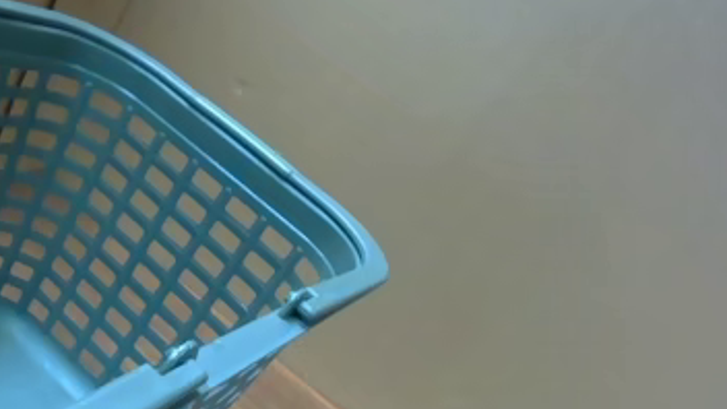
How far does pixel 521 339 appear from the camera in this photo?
728 mm

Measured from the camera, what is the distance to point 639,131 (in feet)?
2.208

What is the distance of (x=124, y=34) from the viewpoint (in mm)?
794

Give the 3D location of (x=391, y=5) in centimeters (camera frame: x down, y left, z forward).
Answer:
(-20.2, -2.5, 71.3)

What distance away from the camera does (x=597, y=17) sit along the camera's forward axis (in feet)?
2.194

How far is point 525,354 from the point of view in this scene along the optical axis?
0.729m

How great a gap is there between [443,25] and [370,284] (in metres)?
0.401

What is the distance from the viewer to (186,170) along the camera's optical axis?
48.9 cm

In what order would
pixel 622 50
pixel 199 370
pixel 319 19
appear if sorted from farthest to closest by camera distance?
1. pixel 319 19
2. pixel 622 50
3. pixel 199 370

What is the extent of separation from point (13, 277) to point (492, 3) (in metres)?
0.511

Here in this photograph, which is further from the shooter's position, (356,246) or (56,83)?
(56,83)

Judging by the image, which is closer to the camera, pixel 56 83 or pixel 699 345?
pixel 56 83

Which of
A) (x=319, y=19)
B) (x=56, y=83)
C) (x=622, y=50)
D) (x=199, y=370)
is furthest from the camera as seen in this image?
(x=319, y=19)

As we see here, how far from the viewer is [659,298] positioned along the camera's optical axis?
68.8 cm

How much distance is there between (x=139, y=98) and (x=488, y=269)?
406 millimetres

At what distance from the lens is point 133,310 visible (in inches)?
19.62

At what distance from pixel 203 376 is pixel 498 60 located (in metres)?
0.554

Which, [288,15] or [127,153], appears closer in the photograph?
[127,153]

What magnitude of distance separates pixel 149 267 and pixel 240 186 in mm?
97

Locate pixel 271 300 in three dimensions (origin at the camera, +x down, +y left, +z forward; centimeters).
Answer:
(6.7, 6.5, 46.1)

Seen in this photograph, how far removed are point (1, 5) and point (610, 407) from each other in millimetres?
665

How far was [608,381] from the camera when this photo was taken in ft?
2.336

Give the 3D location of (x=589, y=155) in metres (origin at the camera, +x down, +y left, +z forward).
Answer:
(-0.045, -0.215, 0.686)
